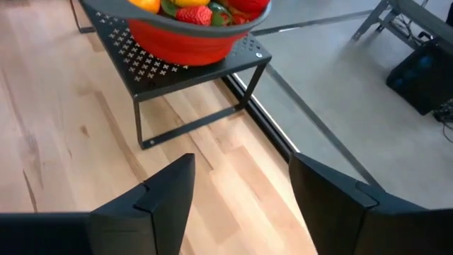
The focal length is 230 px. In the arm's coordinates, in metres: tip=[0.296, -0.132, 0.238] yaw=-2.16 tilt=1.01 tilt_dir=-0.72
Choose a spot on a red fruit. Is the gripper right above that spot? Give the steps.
Red fruit: at (192, 14)
Where the gripper would land: (194, 248)
Offset right in the picture ≈ -0.038 m
Offset up in the picture ≈ 0.166 m
Picture right, in the arm's axes = (cos(yaw), sin(yaw)) = (cos(-2.16), sin(-2.16)) = (-0.556, -0.831)
Picture up, in the arm's axes = (-sin(yaw), cos(yaw)) = (0.831, -0.556)
Move = offset right * picture right + offset up * picture up = -0.038 * (-0.556, -0.831) + 0.166 * (0.831, -0.556) = (0.159, -0.061) m
New position = tip + move = (0.296, -0.132) + (0.159, -0.061) = (0.455, -0.193) m
Length of the move = sqrt(0.159^2 + (-0.061)^2) = 0.170 m
Lined up (within 0.02 m)? 0.170 >= 0.02, so no
